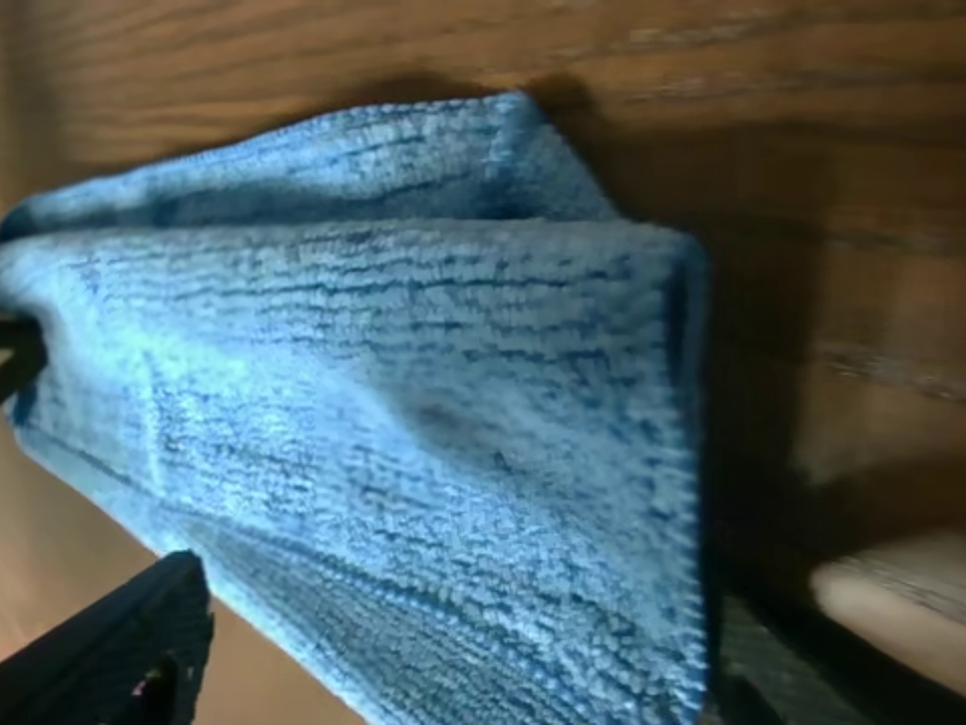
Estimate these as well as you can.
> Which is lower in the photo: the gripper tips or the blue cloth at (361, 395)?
The gripper tips
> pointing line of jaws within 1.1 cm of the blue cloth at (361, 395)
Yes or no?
No
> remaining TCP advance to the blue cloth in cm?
3.0 cm
